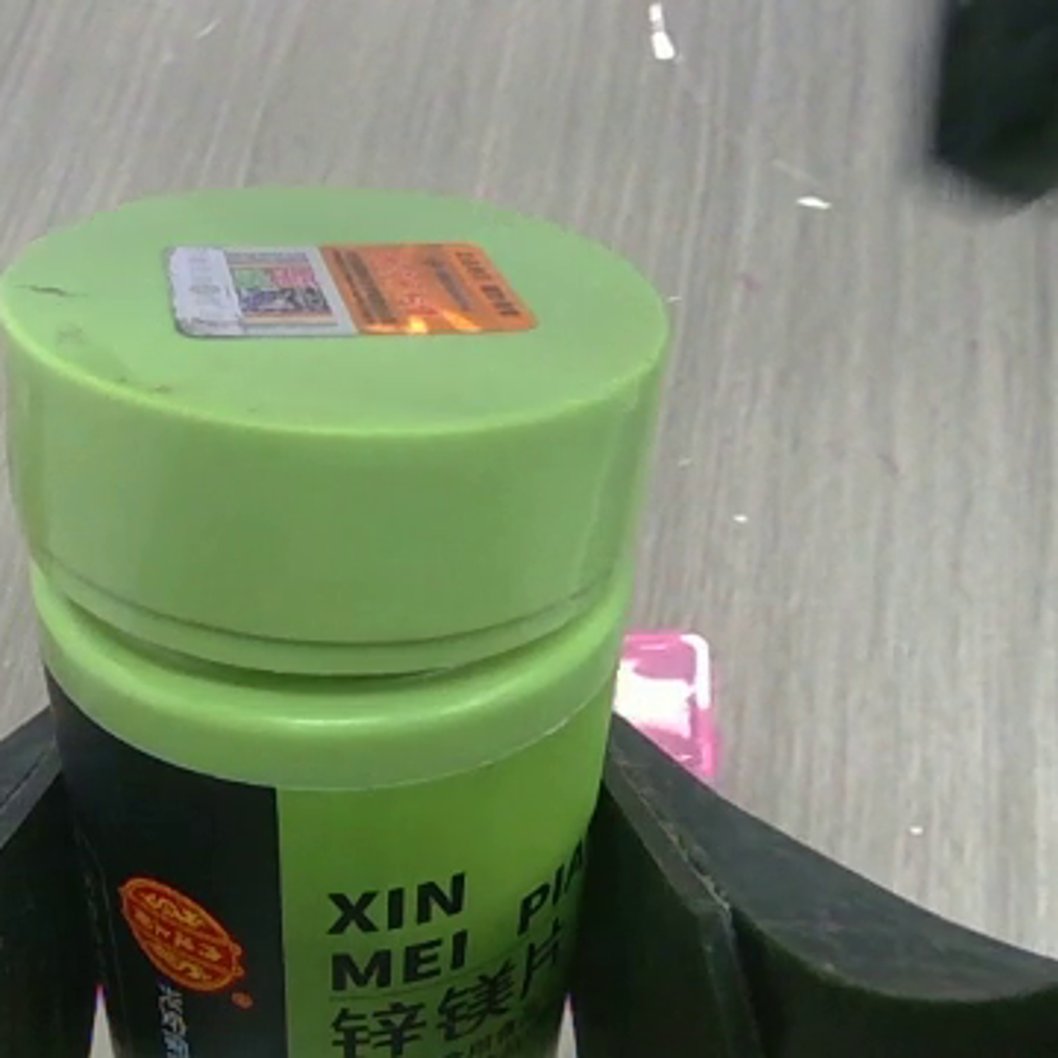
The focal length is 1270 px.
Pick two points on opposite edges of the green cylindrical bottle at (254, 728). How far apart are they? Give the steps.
Actual size: about 4.3 cm
Edge pixels: (60, 728), (603, 728)
Size in pixels = 603 - 60 = 543 px
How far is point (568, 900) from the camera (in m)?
0.113
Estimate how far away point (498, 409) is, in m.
0.078
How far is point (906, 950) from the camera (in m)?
0.075
